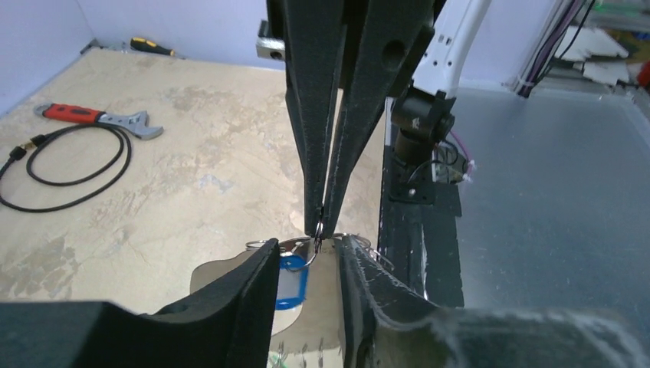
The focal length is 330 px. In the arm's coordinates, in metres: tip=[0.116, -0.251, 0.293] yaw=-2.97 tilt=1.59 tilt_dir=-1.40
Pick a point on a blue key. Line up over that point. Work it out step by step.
Blue key: at (292, 280)
Going straight down, the gripper lands at: (312, 240)
Gap right in the picture ≈ -0.009 m
Gap up in the picture ≈ -0.015 m
Picture right, in the arm's axes = (cos(yaw), sin(yaw)) = (cos(-2.97), sin(-2.97)) = (-0.985, -0.171)
Picture up, in the arm's axes = (-sin(yaw), cos(yaw)) = (0.171, -0.985)
Move = gap right × picture right + gap up × picture up = -0.009 × (-0.985, -0.171) + (-0.015) × (0.171, -0.985) = (0.006, 0.016) m
Goal = tip + move = (0.116, -0.251) + (0.006, 0.016) = (0.122, -0.235) m
Distance to move = √(0.006² + 0.016²) = 0.017 m
Already lined up (within 0.02 m)? 0.017 < 0.02, so yes
